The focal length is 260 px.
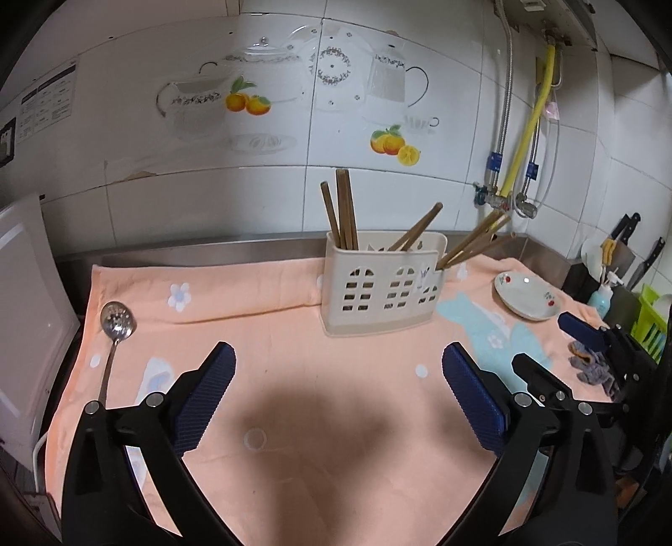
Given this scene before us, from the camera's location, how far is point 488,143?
43.9cm

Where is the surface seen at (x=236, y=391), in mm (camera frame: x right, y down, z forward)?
(-124, 145, 272)

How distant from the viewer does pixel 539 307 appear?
1.537ft

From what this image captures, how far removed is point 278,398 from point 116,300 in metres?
0.304

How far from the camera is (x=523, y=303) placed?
19.26 inches

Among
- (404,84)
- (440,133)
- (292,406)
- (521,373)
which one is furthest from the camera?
(440,133)

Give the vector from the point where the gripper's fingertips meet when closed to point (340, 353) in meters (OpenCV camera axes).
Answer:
(0.003, 0.080, 0.221)

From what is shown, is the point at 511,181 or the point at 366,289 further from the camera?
the point at 511,181

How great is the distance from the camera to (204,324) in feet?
1.182

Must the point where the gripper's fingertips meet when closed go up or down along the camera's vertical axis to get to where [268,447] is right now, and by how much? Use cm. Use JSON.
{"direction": "down", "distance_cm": 14.8}

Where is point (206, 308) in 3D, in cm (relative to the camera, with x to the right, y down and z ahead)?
(-20.7, 5.7, 36.4)

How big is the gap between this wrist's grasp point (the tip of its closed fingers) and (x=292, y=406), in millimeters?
191

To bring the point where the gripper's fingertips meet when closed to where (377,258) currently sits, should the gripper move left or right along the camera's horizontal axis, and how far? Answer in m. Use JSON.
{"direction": "right", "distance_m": 0.049}

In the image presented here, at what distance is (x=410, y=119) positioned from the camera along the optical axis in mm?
373

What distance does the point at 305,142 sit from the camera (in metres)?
0.348

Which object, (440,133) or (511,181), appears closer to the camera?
(440,133)

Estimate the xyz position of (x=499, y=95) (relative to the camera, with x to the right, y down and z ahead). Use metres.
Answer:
(0.352, -0.384, 0.385)

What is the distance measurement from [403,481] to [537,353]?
1.152 feet

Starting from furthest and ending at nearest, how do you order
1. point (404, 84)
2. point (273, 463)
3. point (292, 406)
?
point (404, 84), point (292, 406), point (273, 463)

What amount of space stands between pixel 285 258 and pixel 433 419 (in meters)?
0.314

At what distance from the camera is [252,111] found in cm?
29.9

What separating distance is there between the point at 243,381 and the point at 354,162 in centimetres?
35.8

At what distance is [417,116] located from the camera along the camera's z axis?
0.373 m

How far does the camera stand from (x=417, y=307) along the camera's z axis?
395 mm

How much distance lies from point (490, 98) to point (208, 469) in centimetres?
75.1

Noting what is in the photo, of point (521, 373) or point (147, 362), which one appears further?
point (147, 362)

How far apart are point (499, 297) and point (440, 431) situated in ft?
1.249
